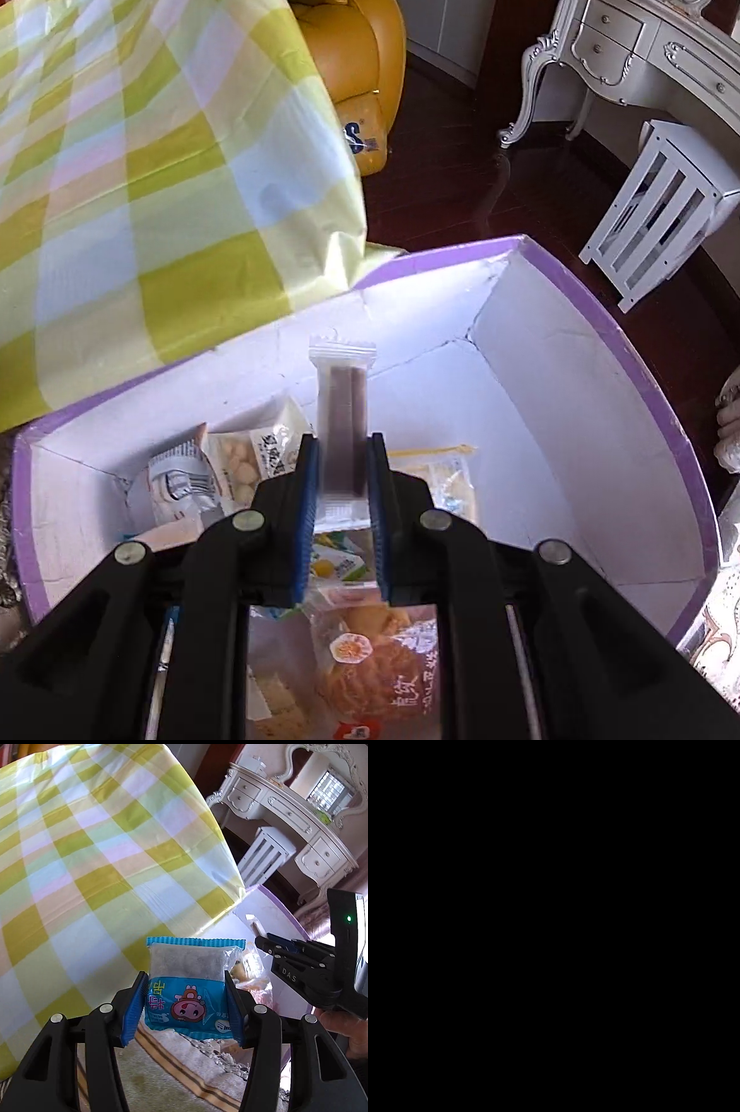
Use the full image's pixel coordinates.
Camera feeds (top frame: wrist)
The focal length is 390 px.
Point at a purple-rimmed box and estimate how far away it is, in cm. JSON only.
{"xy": [586, 441], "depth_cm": 21.2}
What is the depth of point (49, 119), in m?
0.227
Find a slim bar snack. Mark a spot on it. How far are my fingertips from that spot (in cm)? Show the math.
Where the fingertips would meet: pixel (347, 459), depth ≈ 12.9 cm
Slim bar snack: pixel (342, 434), depth ≈ 12.3 cm
Forward = object depth - fingertip depth = 12.3 - 12.9 = -0.6 cm
Right of the fingertips ≈ -0.2 cm
Down from the fingertips ≈ -1.0 cm
Distance = √(forward² + right² + down²) = √((-0.6)² + (-0.2)² + (-1.0)²) = 1.2 cm
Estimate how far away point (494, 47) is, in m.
1.070
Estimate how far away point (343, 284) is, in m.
0.156
